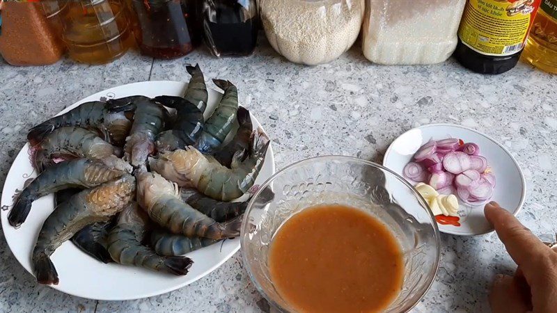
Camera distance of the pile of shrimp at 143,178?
Roughly 71.0 centimetres
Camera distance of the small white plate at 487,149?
Roughly 75.9 centimetres
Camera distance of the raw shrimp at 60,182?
Roughly 71.1 centimetres
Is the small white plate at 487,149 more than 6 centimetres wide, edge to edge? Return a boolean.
True
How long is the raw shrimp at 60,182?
Roughly 11.0 centimetres
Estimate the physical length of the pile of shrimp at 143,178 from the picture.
Roughly 23.6 centimetres
